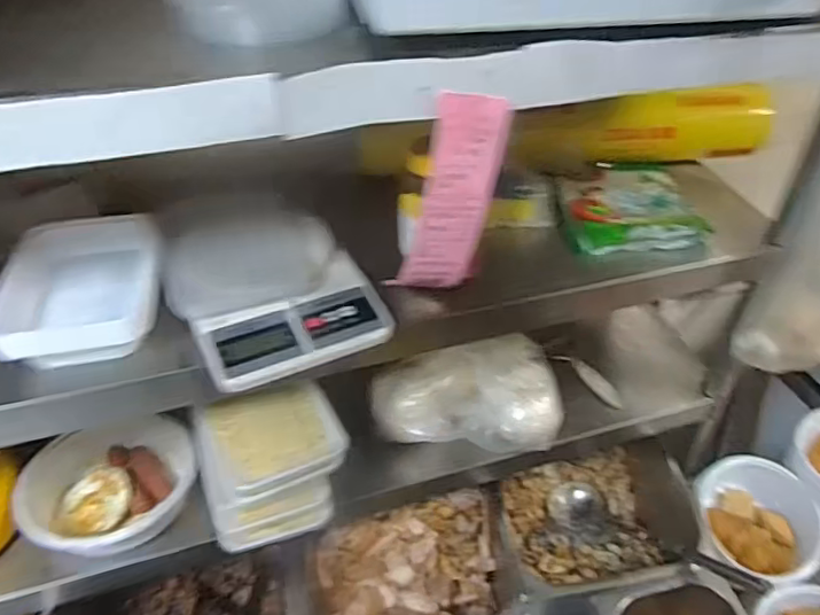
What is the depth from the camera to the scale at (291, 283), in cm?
62.8
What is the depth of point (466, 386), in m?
0.782
